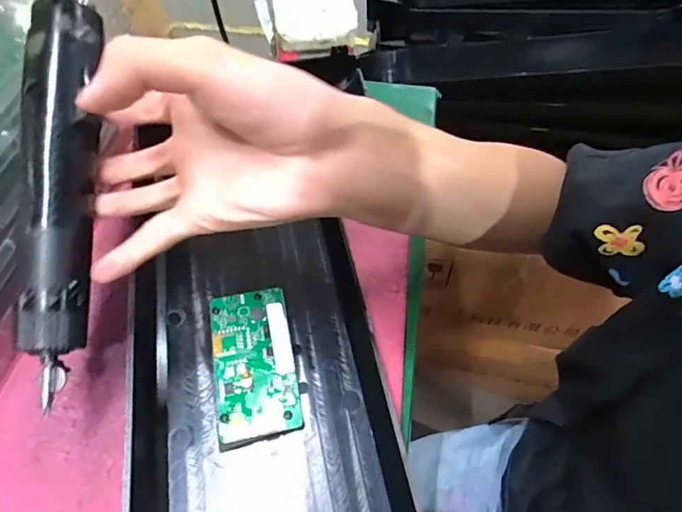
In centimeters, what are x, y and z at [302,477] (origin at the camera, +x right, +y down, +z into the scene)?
(-2.1, 12.4, 26.4)

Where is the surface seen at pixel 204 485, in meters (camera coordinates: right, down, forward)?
(-0.076, 0.128, 0.265)

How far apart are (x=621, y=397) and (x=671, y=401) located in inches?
1.51

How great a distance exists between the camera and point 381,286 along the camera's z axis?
33.8 cm

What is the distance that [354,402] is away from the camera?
0.284 meters

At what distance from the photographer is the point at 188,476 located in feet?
0.877

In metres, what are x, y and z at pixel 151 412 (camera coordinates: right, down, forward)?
(-0.111, 0.092, 0.283)

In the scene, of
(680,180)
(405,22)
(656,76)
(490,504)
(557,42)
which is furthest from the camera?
(405,22)

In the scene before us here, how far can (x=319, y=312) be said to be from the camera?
1.070 feet

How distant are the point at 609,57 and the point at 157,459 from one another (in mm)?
640

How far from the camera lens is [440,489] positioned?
0.414 meters

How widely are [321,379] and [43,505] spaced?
164mm

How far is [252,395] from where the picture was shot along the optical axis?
283 mm

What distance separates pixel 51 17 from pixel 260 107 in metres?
0.162

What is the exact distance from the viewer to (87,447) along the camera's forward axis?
0.913 ft

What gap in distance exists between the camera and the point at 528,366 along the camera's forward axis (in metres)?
0.910

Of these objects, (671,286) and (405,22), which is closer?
(671,286)

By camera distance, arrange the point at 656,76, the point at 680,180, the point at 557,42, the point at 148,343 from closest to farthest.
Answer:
the point at 680,180
the point at 148,343
the point at 656,76
the point at 557,42

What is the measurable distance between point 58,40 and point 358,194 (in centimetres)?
19.2

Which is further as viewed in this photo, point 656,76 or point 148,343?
point 656,76

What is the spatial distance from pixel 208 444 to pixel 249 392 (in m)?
0.036

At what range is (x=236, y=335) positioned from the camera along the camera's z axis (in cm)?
30.7
